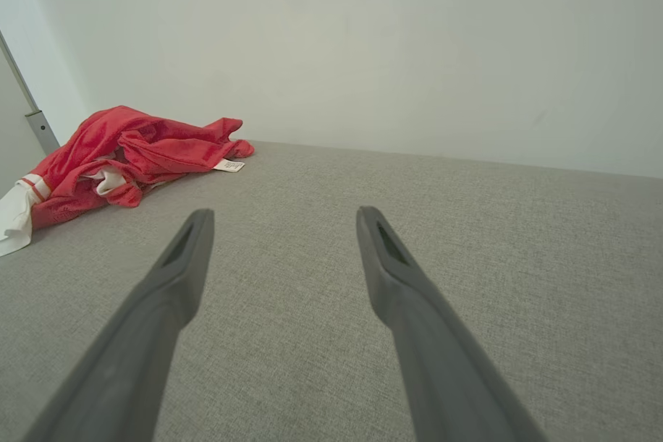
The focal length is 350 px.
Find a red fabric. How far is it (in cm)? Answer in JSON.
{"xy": [163, 147], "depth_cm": 39.6}
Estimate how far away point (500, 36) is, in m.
0.43
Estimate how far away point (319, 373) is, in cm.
18.7
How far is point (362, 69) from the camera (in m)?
0.55
